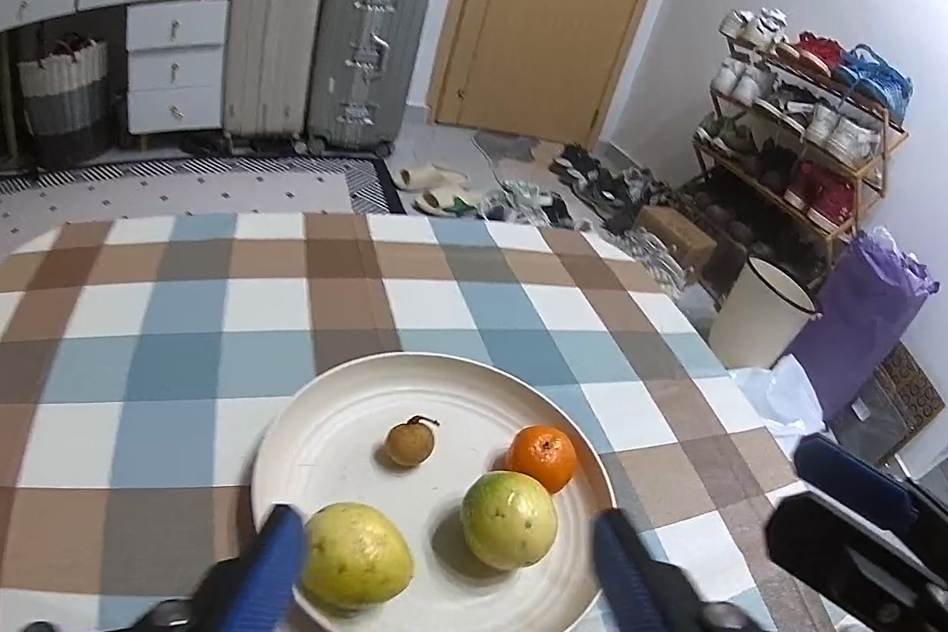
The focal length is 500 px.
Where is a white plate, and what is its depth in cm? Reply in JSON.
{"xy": [463, 616], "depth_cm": 28.7}
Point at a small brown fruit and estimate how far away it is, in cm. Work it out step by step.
Position in the image: (409, 442)
Edge pixels: (404, 467), (415, 416)
Size in the image = √((415 − 404)² + (467 − 416)²) = 52 px
Physical size ≈ 3.6 cm
Depth = focal length × physical size / size in the image = 500 × 3.6 / 52 = 34.6 cm
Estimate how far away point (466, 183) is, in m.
2.149
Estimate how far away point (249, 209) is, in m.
1.572
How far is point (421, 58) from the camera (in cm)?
256.8
